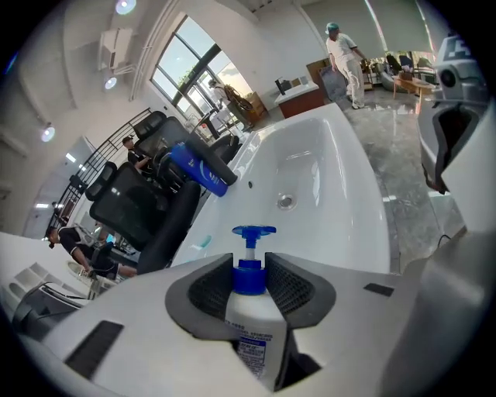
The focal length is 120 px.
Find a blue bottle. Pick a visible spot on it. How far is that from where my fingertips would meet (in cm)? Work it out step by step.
Where the fingertips would meet: pixel (254, 249), depth: about 11.0 cm
Blue bottle: pixel (195, 167), depth: about 29.3 cm
Ahead = object depth - fingertip depth = 29.3 - 11.0 = 18.3 cm
Right of the fingertips: about -14.3 cm
Down from the fingertips: about -13.0 cm
Distance = sqrt(ahead^2 + right^2 + down^2) = sqrt(18.3^2 + (-14.3)^2 + (-13.0)^2) = 26.6 cm
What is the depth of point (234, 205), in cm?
31.6
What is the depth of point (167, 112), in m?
3.814
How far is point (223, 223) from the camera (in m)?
0.284
